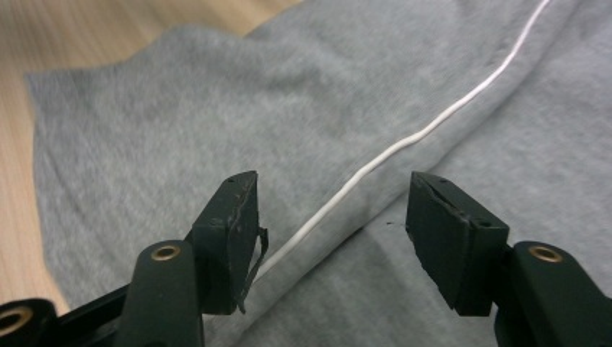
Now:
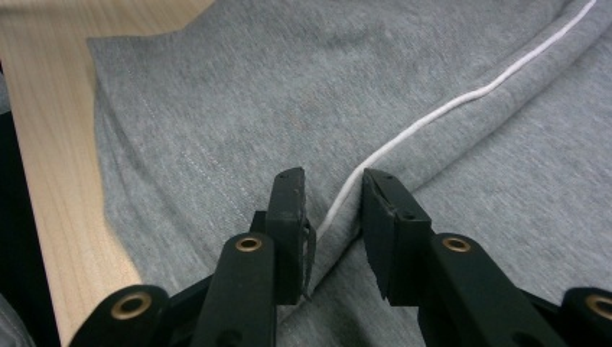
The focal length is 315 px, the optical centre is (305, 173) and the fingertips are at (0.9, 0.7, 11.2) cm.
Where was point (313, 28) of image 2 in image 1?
[254, 71]
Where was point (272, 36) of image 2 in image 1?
[214, 77]
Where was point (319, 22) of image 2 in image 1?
[260, 65]
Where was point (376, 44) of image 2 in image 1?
[312, 88]
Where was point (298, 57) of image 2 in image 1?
[240, 98]
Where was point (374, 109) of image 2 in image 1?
[312, 149]
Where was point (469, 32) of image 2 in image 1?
[402, 74]
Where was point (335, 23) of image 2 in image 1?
[275, 67]
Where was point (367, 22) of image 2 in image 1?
[304, 67]
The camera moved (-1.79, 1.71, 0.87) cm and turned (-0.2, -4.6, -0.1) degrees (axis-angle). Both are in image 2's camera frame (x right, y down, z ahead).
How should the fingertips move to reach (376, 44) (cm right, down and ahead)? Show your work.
Same point in image 1: (312, 88)
Lens distortion: small
Without the rotation = (312, 88) rotated by (0.2, 4.6, 0.1) degrees = (338, 86)
Disparity in y = 86 - 44 = 42 px
Pixels from centre = 86 - 173 = -87 px
Depth = (focal length · move down - pixels from centre · move ahead) / disparity = (315 · 1.71 - (-87) · 0.87) / 42 = (538.65 - (-75.69)) / 42 = 614.34 / 42 = 14.6 cm
Right of the camera = (x - centre x) · depth / focal length = (376 - 305) · 14.6 / 315 = 3.3 cm
Down from the camera = (y - centre y) · depth / focal length = (44 - 173) · 14.6 / 315 = -6.0 cm
From the fingertips = (right, down, depth) - fingertips = (3.3, -6.0, 14.6) - (0.9, 0.7, 11.2) = (2.4, -6.7, 3.4) cm
If I closed now, would that point be between the fingertips? no
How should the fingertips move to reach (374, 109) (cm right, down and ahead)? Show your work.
Same point in image 1: (312, 149)
Lens distortion: small
Without the rotation = (312, 149) rotated by (0.2, 4.6, 0.1) degrees = (337, 148)
Disparity in y = 148 - 109 = 39 px
Pixels from centre = 148 - 173 = -25 px
Depth = (focal length · move down - pixels from centre · move ahead) / disparity = (315 · 1.71 - (-25) · 0.87) / 39 = (538.65 - (-21.75)) / 39 = 560.4 / 39 = 14.4 cm
Right of the camera = (x - centre x) · depth / focal length = (374 - 305) · 14.4 / 315 = 3.2 cm
Down from the camera = (y - centre y) · depth / focal length = (109 - 173) · 14.4 / 315 = -2.9 cm
From the fingertips = (right, down, depth) - fingertips = (3.2, -2.9, 14.4) - (0.9, 0.7, 11.2) = (2.3, -3.6, 3.2) cm
If I closed now, would that point be between the fingertips? no
